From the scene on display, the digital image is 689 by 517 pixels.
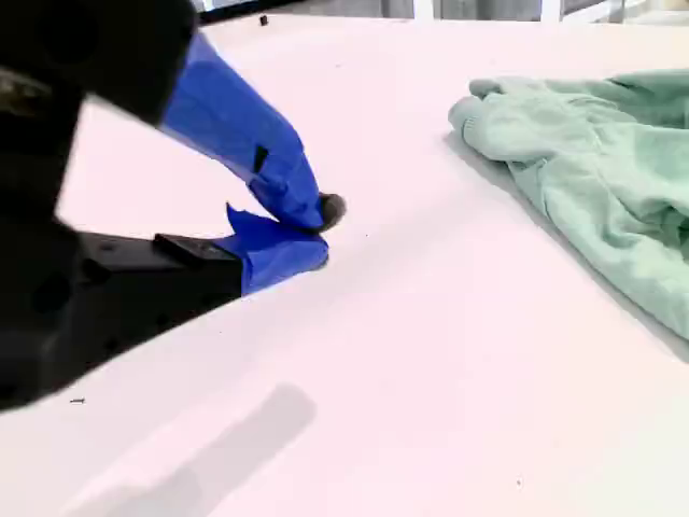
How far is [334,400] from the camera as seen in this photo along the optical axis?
15.0 centimetres

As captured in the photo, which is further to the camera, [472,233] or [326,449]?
[472,233]

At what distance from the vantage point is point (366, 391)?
0.151 metres

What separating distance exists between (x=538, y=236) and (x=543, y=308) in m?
0.046

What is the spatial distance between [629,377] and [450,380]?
0.195 ft

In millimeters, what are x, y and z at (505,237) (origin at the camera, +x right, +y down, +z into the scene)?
(76, -13, 204)

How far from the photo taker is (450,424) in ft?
0.448

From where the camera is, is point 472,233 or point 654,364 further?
point 472,233

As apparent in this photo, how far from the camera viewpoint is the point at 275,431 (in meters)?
0.144

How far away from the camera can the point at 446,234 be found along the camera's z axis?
0.212m

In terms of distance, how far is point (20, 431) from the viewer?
15.4 centimetres

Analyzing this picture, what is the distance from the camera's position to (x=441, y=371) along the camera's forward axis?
15.3cm

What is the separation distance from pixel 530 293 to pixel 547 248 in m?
0.031

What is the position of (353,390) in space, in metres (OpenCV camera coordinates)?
(0.002, 0.045, 0.152)

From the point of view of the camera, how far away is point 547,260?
0.190 metres

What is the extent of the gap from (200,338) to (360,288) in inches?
2.81

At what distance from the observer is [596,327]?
161 mm

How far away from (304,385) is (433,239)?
9.7 cm

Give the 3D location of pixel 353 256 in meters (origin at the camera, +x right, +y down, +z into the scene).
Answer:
(0.003, -0.004, 0.206)
